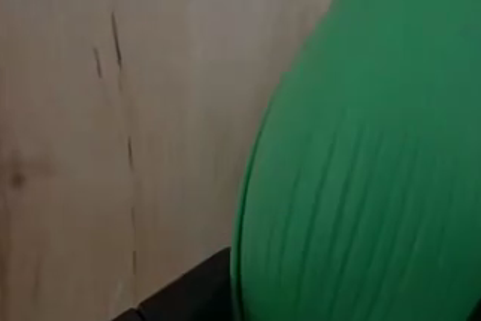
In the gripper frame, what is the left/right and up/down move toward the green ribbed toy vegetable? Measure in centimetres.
right 0.2 centimetres and up 3.2 centimetres

